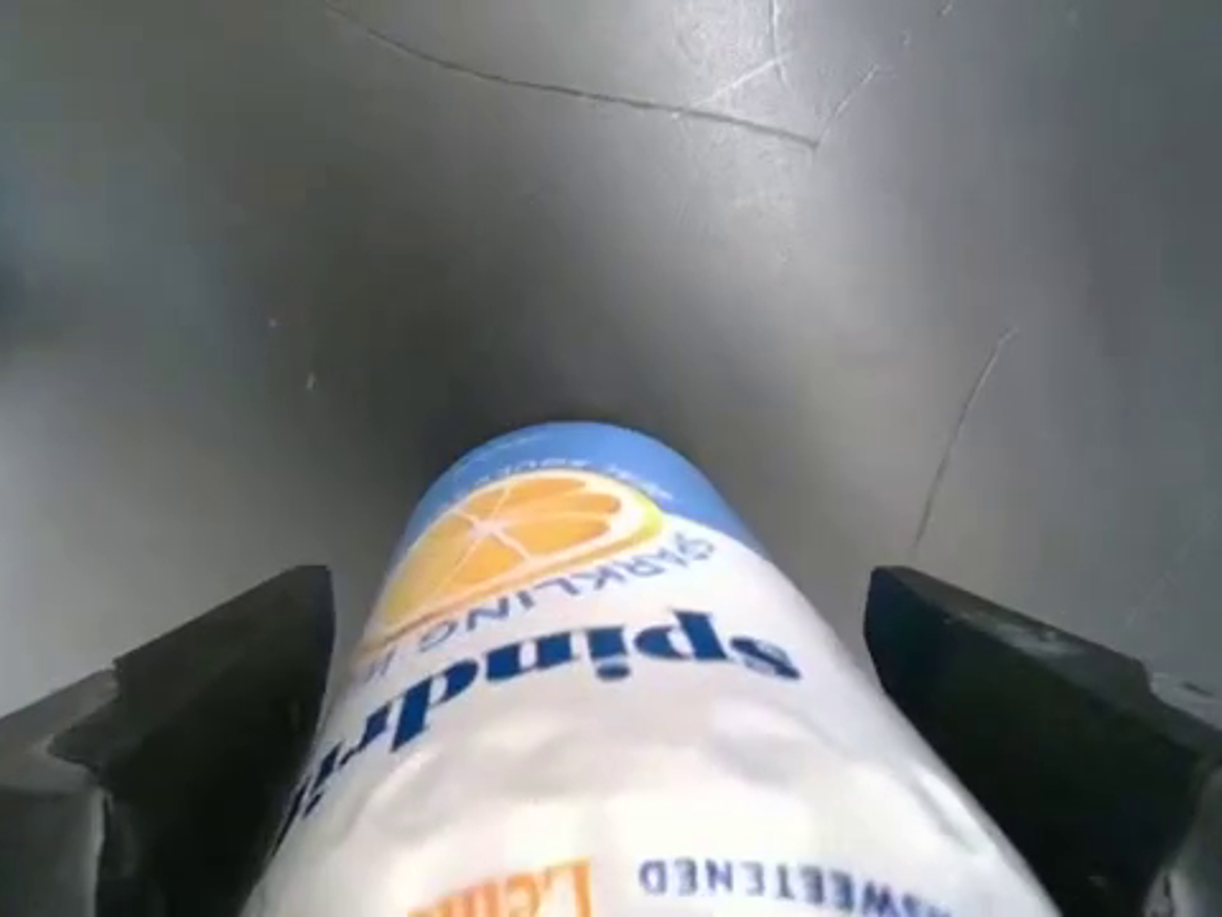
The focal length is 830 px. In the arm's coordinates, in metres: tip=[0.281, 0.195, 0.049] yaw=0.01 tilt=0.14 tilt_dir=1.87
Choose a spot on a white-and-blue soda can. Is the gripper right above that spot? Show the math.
White-and-blue soda can: pixel (561, 635)
Where the gripper would land: (579, 494)
Offset right in the picture ≈ -0.005 m
Offset up in the picture ≈ 0.011 m, after correcting for the viewing angle (in raw pixels, the point is below the landing spot)
Picture right, in the arm's axes = (cos(yaw), sin(yaw)) = (cos(0.01), sin(0.01)) = (1.000, 0.010)
Picture up, in the arm's axes = (-sin(yaw), cos(yaw)) = (-0.010, 1.000)
Move = offset right × picture right + offset up × picture up = -0.005 × (1.000, 0.010) + 0.011 × (-0.010, 1.000) = (-0.005, 0.011) m
New position = tip + move = (0.281, 0.195) + (-0.005, 0.011) = (0.276, 0.206) m
Distance to move = √((-0.005)² + 0.011²) = 0.012 m
Lined up (within 0.02 m)? 0.012 < 0.02, so yes
